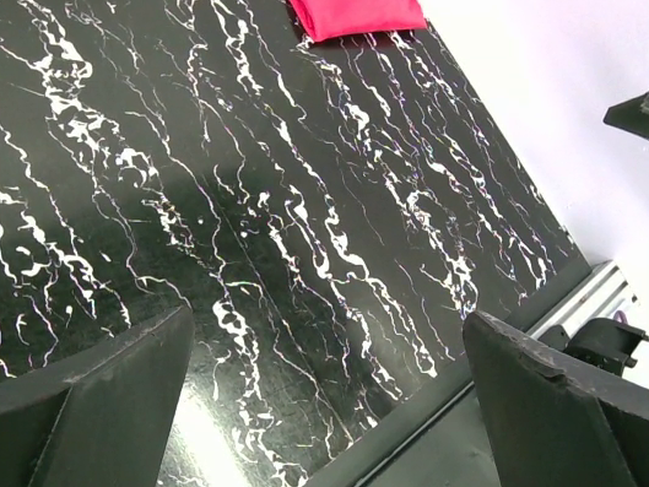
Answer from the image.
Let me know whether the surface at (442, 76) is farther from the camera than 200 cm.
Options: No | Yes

No

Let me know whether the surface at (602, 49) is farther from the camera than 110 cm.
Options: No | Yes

No

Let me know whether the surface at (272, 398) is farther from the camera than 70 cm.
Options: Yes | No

No

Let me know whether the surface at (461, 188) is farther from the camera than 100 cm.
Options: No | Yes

No

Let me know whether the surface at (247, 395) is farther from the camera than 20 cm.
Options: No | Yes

Yes

